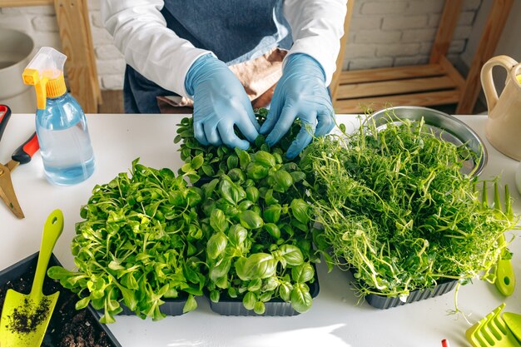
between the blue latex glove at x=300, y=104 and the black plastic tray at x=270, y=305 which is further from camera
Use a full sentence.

Of the pair the blue latex glove at x=300, y=104 and the black plastic tray at x=270, y=305, the one farther out is the blue latex glove.

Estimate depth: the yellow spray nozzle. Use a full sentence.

Looking through the camera, the yellow spray nozzle is about 954 mm away.

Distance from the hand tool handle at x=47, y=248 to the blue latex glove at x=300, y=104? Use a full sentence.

The straight-line distance between the blue latex glove at x=300, y=104 and the hand tool handle at x=47, y=248 is 406 mm.

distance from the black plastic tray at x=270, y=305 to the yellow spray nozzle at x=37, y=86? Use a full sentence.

The black plastic tray at x=270, y=305 and the yellow spray nozzle at x=37, y=86 sit about 408 mm from each other.

